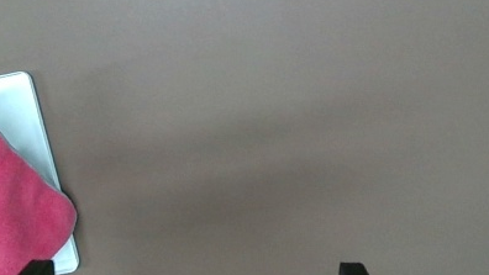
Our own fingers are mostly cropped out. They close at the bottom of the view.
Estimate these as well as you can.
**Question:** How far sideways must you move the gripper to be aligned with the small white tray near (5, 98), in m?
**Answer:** 0.240 to the left

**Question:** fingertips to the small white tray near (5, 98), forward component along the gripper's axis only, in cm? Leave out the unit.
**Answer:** 36.9

